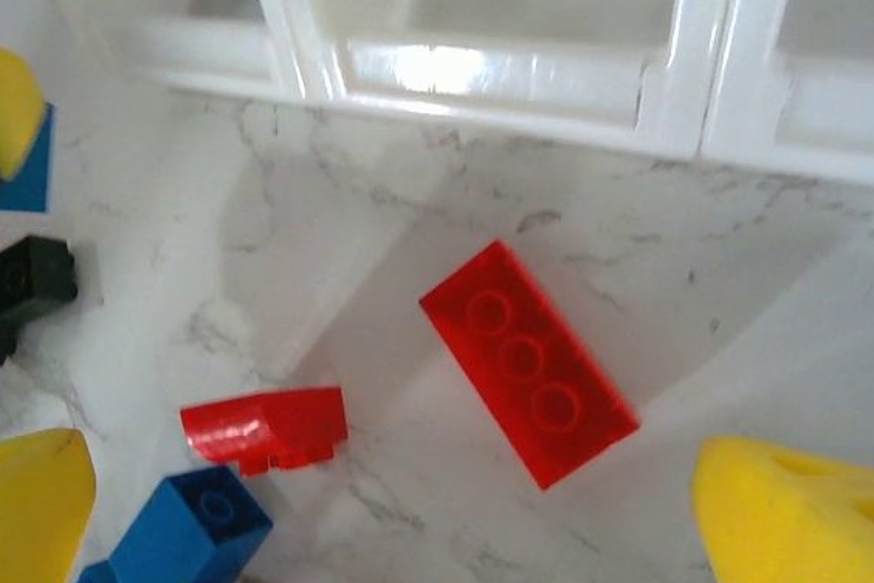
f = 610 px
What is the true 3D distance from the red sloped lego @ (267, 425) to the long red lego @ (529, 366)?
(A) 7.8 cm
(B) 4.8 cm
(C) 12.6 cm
(A) 7.8 cm
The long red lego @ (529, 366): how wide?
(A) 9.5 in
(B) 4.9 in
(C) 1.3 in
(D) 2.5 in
(C) 1.3 in
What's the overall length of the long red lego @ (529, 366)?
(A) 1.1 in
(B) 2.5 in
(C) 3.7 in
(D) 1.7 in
(B) 2.5 in
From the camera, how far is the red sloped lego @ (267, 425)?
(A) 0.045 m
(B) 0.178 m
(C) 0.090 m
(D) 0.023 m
(B) 0.178 m
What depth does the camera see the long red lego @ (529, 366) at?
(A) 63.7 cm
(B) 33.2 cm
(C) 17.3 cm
(C) 17.3 cm
